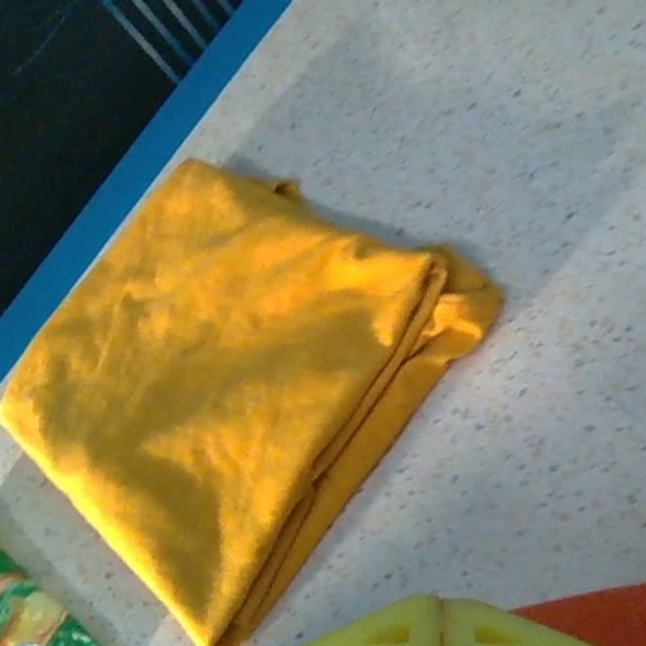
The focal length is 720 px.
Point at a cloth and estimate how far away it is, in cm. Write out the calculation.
Pixel: (232, 369)
Opposite edges: (102, 537), (343, 230)
Apparent span = √((343 - 102)² + (537 - 230)²) = 390 px
Real span ≈ 19.9 cm
Depth = focal length · real span / apparent span = 720 · 19.9 / 390 = 36.7 cm
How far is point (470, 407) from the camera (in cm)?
33.9
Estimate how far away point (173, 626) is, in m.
0.352
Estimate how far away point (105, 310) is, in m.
0.428
